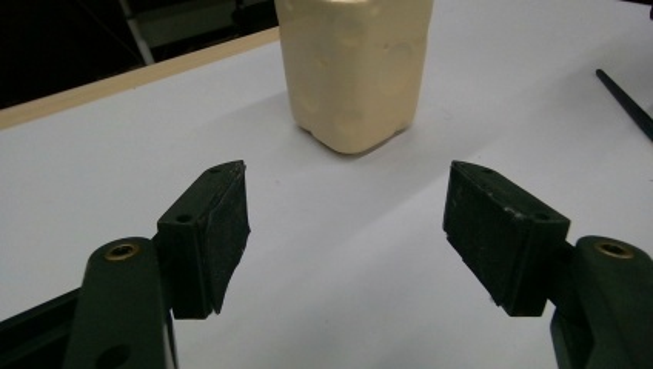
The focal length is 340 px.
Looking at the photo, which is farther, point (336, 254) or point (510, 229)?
point (336, 254)

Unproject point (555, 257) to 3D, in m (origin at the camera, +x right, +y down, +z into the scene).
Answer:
(0.050, 0.016, 0.073)

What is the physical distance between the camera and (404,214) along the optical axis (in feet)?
0.687

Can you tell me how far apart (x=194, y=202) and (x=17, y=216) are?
0.762 feet

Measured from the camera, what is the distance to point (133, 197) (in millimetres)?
234

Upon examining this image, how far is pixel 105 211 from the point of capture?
0.739 ft

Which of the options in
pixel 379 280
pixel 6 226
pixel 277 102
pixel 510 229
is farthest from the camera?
pixel 277 102

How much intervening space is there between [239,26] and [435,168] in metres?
1.012

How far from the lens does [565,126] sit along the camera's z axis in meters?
0.265

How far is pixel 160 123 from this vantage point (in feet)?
0.990

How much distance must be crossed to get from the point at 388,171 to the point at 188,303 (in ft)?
0.602

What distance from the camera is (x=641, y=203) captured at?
205 mm

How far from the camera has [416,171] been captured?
23.7 cm

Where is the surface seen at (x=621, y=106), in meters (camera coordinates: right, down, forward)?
(0.249, -0.066, 0.280)

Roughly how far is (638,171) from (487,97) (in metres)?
0.123

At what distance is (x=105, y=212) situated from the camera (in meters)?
0.224

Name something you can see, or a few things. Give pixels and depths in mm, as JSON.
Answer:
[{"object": "cream cup", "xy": [354, 69], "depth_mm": 198}]

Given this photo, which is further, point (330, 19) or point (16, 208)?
point (16, 208)
